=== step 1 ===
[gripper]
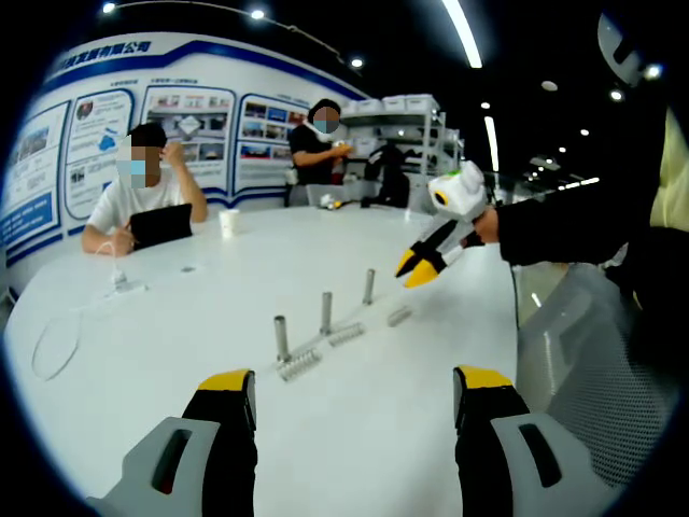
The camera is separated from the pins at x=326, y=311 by twenty-seven centimetres.
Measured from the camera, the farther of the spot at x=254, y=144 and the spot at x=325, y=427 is the spot at x=254, y=144.
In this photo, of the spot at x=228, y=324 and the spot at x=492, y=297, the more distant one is the spot at x=492, y=297.
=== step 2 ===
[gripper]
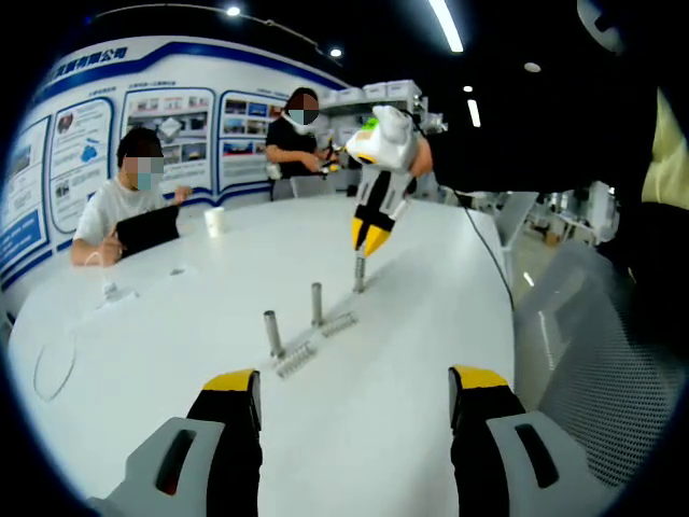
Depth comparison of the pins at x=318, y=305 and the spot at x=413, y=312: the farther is the spot at x=413, y=312.
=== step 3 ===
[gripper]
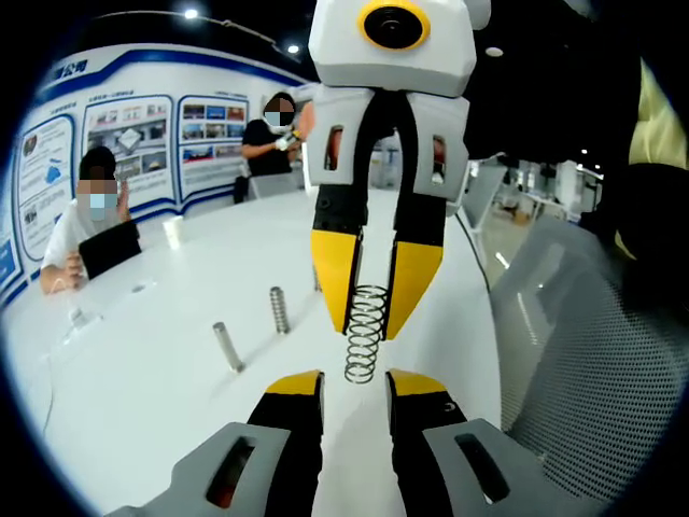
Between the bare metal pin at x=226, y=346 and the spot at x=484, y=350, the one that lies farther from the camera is the spot at x=484, y=350.
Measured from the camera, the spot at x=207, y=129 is one hundred seventy-three centimetres away.
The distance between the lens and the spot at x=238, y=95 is one hundred eighty-nine centimetres.
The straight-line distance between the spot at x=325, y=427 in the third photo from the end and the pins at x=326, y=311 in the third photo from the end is fourteen centimetres.
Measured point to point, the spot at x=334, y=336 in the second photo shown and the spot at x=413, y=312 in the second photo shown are twelve centimetres apart.
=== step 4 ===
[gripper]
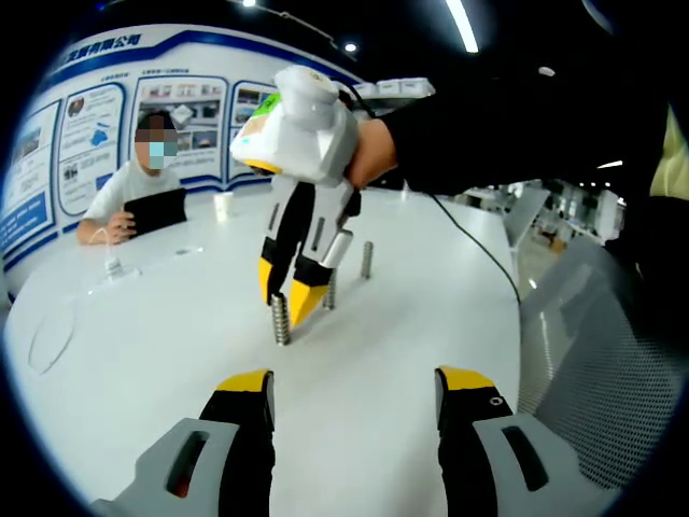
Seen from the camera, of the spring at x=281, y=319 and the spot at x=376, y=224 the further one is the spot at x=376, y=224.
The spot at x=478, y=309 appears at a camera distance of thirty centimetres.
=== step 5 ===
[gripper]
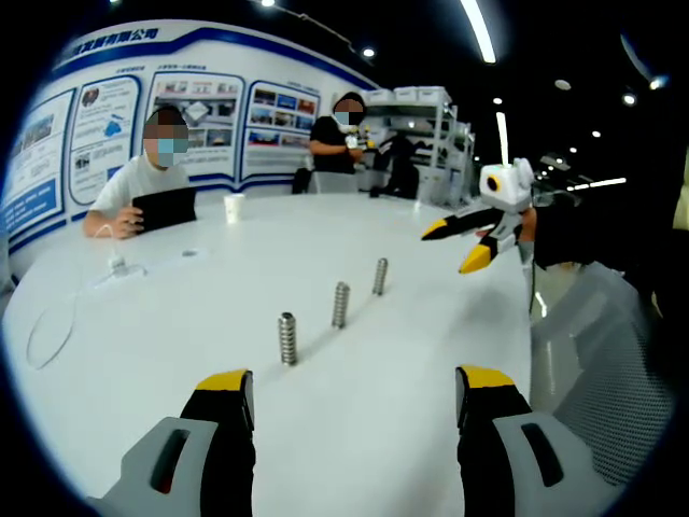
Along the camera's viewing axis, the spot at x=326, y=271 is forty centimetres out.
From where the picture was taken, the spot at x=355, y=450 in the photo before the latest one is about twelve centimetres away.
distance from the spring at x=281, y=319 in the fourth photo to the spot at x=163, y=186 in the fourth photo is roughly one hundred two centimetres
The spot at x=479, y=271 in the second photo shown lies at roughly forty-six centimetres from the camera.
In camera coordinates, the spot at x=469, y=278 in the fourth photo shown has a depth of thirty-nine centimetres.
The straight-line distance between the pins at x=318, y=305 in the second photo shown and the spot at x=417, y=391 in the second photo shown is fifteen centimetres.
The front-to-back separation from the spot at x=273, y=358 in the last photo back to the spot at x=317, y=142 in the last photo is one hundred twenty-three centimetres.
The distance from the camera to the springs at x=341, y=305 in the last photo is twenty-five centimetres.
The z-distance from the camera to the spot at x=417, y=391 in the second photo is nineteen centimetres.
